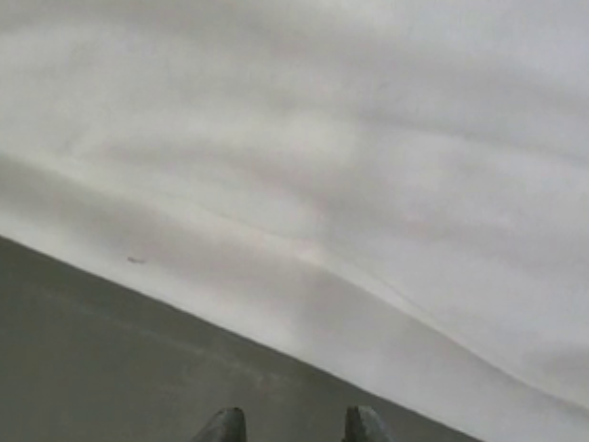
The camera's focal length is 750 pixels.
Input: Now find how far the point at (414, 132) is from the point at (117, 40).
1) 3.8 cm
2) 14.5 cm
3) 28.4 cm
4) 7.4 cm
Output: 4
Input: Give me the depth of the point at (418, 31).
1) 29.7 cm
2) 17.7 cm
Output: 2
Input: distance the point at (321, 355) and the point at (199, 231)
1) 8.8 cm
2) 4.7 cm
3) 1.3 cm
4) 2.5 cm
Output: 2
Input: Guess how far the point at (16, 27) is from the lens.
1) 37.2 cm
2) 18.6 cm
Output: 2
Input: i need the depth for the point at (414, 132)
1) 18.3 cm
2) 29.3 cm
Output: 1
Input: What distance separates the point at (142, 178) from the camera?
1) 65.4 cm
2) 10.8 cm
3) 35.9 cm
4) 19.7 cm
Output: 4
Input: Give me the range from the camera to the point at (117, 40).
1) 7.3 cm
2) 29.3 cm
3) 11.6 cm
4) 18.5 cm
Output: 4
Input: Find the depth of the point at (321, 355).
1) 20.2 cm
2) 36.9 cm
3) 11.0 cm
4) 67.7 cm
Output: 1
